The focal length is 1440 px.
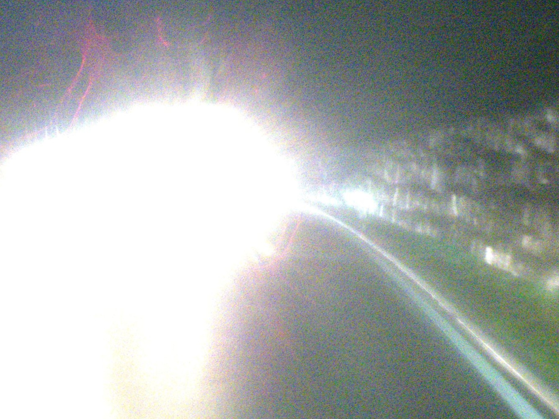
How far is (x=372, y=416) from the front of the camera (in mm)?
9018

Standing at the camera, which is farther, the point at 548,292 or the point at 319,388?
the point at 548,292

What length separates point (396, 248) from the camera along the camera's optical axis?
90.0 ft

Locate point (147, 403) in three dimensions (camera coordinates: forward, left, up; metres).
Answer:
(9.49, 0.86, -1.26)

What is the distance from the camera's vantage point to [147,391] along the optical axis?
399 inches

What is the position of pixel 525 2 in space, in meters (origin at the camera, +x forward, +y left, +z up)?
(43.72, -7.50, 6.29)

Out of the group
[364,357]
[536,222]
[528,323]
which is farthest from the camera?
[536,222]

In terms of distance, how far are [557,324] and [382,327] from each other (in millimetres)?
2155

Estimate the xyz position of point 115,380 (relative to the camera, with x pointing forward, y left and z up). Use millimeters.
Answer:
(10630, 1205, -1243)

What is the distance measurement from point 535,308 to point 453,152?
14.3 metres

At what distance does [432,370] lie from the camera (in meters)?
11.5

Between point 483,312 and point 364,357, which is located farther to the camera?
point 483,312

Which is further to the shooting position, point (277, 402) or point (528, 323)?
point (528, 323)

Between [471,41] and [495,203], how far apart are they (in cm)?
3146

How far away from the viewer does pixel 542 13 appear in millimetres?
37877

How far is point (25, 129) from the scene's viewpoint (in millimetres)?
19124

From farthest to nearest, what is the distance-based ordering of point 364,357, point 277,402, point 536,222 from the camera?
point 536,222, point 364,357, point 277,402

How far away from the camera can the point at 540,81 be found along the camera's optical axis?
138ft

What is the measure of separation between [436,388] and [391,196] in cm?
3177

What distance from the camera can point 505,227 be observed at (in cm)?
1994

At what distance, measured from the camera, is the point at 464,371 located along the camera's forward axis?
36.7 feet

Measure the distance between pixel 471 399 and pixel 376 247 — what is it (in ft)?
63.4

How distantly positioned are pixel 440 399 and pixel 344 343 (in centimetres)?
335
